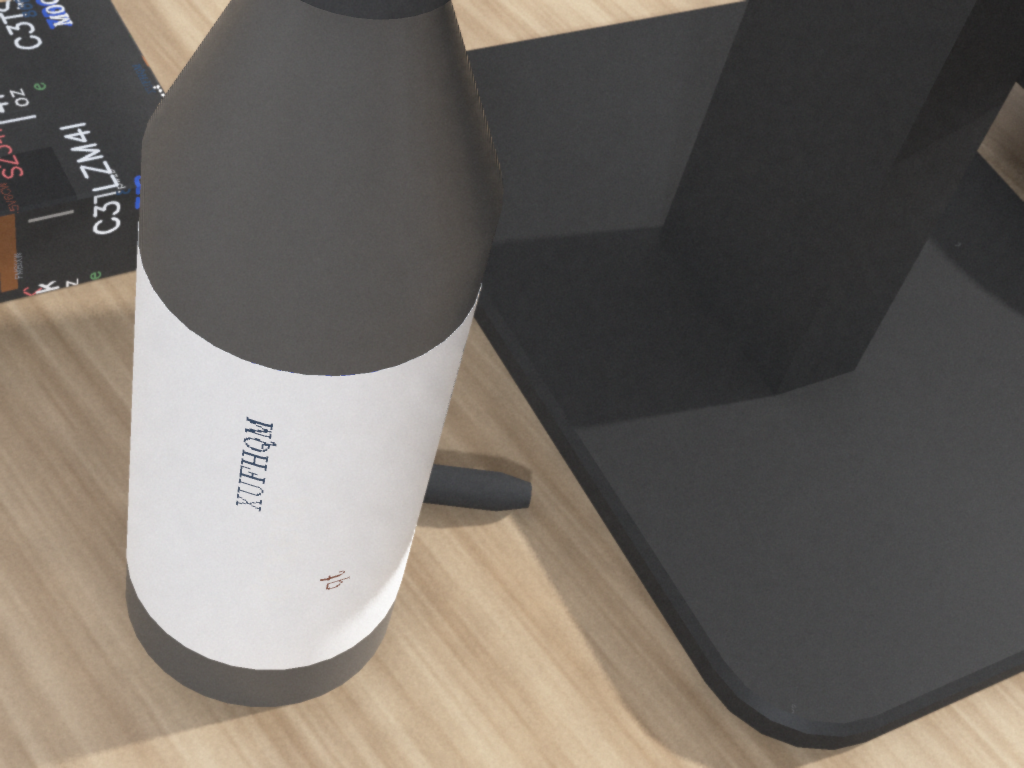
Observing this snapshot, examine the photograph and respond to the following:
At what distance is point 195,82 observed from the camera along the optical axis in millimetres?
229

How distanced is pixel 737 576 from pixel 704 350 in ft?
0.21

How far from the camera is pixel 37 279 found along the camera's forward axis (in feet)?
1.22

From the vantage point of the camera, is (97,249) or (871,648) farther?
(97,249)

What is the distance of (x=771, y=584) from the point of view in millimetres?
353

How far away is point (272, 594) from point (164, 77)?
0.19 meters

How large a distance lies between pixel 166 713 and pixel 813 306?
16.7 cm

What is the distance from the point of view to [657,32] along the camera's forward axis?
47.3cm

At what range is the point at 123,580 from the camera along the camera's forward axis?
1.091 ft

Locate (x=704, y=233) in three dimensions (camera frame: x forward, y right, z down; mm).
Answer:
(397, 47, -37)

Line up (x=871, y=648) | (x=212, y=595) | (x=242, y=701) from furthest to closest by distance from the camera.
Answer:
(x=871, y=648) > (x=242, y=701) > (x=212, y=595)

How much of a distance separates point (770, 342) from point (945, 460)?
51 mm

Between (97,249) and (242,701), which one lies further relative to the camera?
(97,249)

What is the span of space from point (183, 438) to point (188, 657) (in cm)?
6.6

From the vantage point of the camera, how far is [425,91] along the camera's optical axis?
222mm

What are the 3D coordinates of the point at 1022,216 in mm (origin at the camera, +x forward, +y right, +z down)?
(452, 143, -47)

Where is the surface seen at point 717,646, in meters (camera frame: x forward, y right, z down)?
(0.340, 0.043, 0.055)

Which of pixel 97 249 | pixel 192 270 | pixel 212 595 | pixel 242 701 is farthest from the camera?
pixel 97 249

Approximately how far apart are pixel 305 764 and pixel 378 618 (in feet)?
0.10

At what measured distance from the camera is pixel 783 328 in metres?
0.38

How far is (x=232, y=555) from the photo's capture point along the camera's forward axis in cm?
28.1

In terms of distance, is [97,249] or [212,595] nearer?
[212,595]

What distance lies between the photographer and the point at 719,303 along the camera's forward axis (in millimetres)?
399
